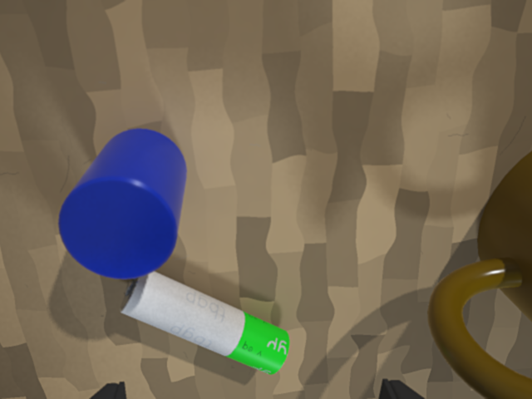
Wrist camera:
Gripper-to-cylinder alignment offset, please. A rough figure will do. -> Left by 0.03 metres / up by 0.06 metres.
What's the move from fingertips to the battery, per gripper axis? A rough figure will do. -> Left by 0.02 metres / up by 0.00 metres / forward by 0.03 metres.
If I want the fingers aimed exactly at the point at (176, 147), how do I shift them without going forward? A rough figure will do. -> Left by 0.02 metres / up by 0.07 metres.
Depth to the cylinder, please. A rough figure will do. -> 0.11 metres.
